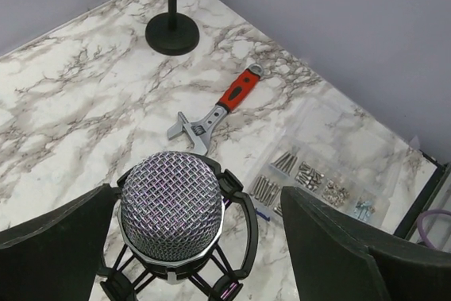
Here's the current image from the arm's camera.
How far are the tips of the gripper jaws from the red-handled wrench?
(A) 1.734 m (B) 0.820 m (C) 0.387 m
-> C
